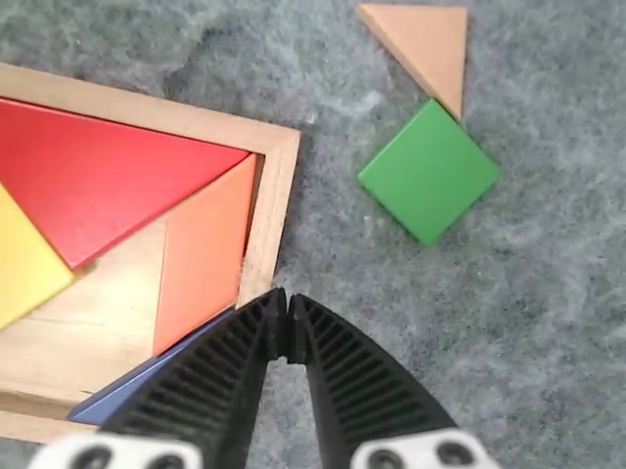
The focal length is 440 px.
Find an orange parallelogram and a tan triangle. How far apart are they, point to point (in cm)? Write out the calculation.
Orange parallelogram: pixel (201, 258), depth ≈ 14.7 cm
Tan triangle: pixel (421, 44), depth ≈ 14.2 cm
Difference across the image ≈ 9.9 cm
Depth difference = 14.7 − 14.2 = 0.5 cm
Distance = √(difference across the image² + depth difference²) = √(9.9² + 0.5²) = 9.9 cm
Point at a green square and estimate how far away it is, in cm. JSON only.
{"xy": [429, 171], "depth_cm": 14.9}
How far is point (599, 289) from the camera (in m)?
0.167
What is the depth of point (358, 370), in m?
0.096
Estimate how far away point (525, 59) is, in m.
0.153
